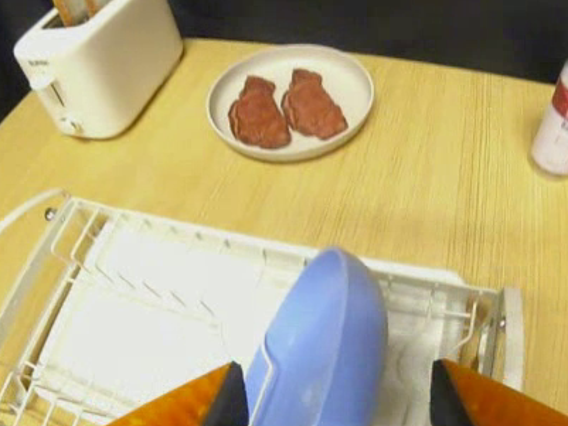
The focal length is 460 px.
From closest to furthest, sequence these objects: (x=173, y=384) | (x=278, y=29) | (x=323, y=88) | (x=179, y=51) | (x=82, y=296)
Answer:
(x=173, y=384) → (x=82, y=296) → (x=323, y=88) → (x=179, y=51) → (x=278, y=29)

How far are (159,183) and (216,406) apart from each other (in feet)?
1.318

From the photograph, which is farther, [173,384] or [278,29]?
[278,29]

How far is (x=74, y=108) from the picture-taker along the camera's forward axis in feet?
1.634

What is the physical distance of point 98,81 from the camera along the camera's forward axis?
47.6 cm

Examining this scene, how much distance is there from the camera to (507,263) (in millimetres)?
379

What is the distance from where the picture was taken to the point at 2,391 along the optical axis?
1.145ft

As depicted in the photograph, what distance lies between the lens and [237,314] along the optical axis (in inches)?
15.08

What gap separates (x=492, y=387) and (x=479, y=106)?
0.470 meters

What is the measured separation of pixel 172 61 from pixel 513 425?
2.071ft

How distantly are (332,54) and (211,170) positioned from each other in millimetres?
231

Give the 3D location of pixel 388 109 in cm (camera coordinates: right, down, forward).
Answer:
(12.2, -13.8, 52.0)

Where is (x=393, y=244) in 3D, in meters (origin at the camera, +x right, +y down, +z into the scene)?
(0.098, 0.033, 0.410)

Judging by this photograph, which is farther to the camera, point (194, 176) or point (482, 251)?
point (194, 176)

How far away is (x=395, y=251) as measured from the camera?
405 mm

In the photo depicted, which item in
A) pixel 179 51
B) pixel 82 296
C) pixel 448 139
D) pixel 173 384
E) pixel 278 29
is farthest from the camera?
pixel 278 29

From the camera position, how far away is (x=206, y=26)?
29.61 inches

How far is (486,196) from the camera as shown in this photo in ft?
1.400

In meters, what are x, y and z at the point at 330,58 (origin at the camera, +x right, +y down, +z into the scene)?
(0.056, -0.224, 0.556)

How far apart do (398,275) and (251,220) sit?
157 millimetres

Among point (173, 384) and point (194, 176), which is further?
point (194, 176)

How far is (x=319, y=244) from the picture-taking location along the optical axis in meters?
0.420

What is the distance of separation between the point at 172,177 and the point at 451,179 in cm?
29.6
